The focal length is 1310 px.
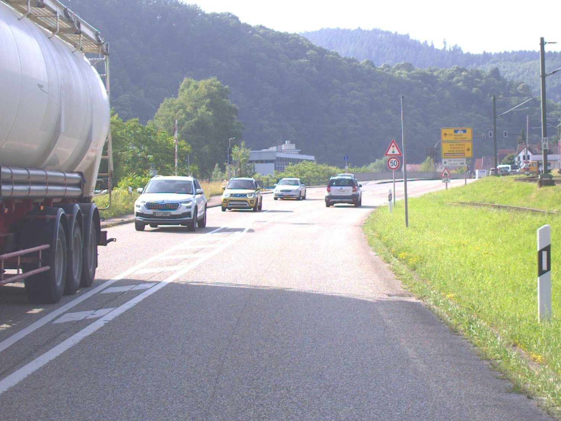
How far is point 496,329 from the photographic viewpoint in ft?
40.7

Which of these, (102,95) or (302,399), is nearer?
(302,399)

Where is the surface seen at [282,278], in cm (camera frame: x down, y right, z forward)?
(104, 2, 2006)

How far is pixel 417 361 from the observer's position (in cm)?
1109

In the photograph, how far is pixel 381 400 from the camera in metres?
9.19

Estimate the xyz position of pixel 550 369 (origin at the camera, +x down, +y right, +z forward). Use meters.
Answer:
(1.18, 2.02, 9.83)

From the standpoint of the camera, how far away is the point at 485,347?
465 inches

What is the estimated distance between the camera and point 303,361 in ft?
36.4

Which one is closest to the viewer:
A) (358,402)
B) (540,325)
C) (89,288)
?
(358,402)

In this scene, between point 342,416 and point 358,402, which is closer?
point 342,416

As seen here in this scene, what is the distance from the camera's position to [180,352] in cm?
1154

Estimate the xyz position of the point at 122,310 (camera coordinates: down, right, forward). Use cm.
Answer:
(114, -181, 1505)

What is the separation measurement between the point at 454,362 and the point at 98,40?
11245mm

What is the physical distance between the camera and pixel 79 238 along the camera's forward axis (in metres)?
17.3

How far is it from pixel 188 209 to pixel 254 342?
27778 millimetres

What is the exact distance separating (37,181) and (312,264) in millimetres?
9222

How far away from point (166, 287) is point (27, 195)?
4508 millimetres

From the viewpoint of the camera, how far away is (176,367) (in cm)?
1060

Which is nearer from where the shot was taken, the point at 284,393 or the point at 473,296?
the point at 284,393

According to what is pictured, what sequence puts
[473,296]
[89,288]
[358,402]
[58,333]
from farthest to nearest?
[89,288]
[473,296]
[58,333]
[358,402]

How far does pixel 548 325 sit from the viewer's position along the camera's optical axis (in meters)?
11.6

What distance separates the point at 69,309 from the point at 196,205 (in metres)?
25.0

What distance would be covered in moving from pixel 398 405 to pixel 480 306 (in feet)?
18.1
